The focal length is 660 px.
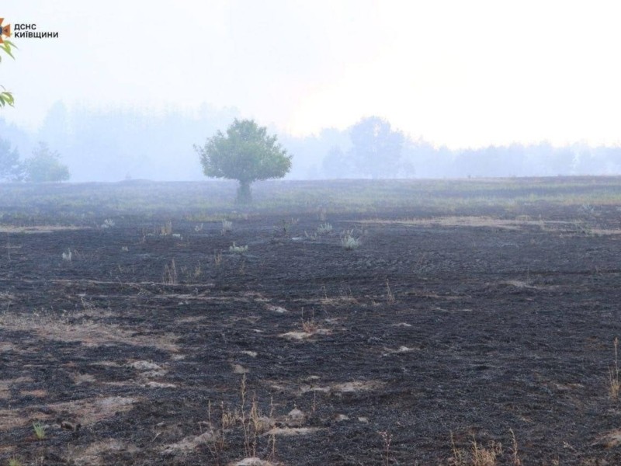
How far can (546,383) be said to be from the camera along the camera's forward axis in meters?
7.78

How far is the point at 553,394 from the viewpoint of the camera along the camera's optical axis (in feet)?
24.3

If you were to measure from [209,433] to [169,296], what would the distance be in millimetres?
8044

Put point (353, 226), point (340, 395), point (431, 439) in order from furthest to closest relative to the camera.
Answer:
1. point (353, 226)
2. point (340, 395)
3. point (431, 439)

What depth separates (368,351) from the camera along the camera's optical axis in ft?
31.3

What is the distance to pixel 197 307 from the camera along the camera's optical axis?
509 inches

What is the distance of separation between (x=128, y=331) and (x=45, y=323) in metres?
1.64

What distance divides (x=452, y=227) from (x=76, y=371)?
72.6 feet

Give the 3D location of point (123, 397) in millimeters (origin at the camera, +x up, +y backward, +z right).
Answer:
(-1884, -7520, -2151)

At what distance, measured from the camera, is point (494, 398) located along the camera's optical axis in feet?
23.9

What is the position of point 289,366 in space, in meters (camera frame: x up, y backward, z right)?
(-1.80, -8.81, -0.29)

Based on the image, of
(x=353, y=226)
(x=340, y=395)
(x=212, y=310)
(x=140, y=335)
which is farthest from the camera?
(x=353, y=226)

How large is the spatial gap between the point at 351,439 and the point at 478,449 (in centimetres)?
119

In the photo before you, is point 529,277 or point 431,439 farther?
point 529,277

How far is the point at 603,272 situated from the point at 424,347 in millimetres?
8261

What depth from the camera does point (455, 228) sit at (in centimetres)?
2817

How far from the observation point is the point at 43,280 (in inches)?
623

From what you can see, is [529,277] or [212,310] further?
[529,277]

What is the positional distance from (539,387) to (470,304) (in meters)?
5.16

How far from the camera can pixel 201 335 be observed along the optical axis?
10680 mm

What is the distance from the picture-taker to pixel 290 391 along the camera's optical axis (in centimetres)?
774

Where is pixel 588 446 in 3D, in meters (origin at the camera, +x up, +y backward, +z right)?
(-1.94, -5.95, 2.52)
